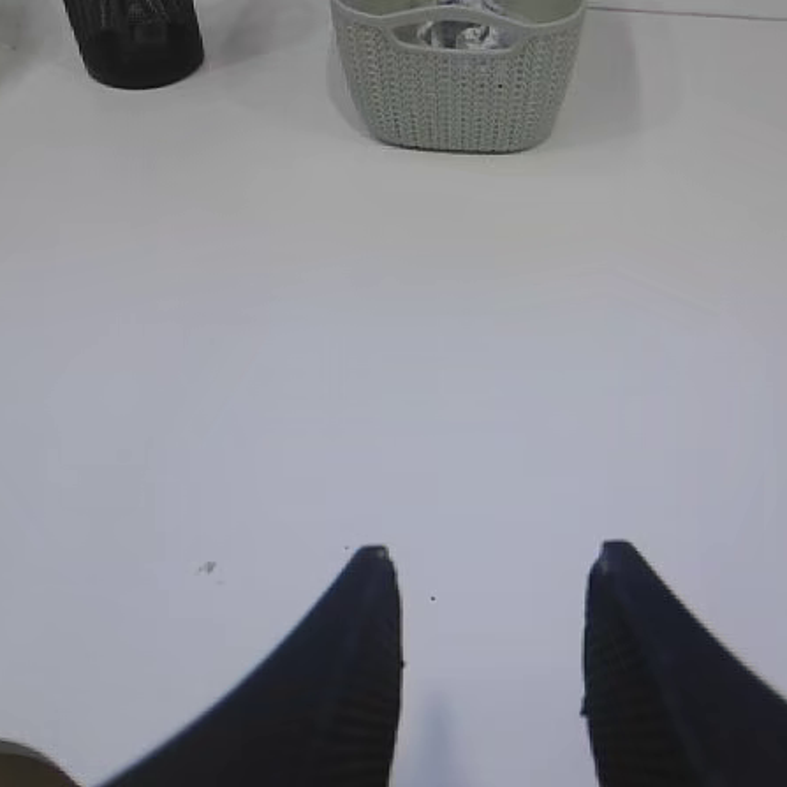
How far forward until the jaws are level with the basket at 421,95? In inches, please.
About 17.3 inches along the axis.
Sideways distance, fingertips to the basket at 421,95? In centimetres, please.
3.2 centimetres to the left, roughly.
